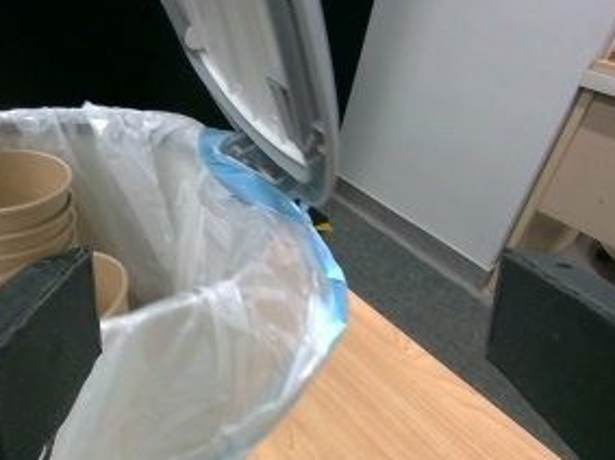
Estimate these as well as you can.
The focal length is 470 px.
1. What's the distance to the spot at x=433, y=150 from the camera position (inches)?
63.6 in
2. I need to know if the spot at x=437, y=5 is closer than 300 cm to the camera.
yes
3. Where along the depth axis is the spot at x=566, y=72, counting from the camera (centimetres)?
128.0 cm
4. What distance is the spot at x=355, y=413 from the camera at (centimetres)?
42.0 cm
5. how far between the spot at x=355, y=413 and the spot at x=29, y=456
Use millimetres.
388 mm
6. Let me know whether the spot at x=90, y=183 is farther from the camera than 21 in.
no
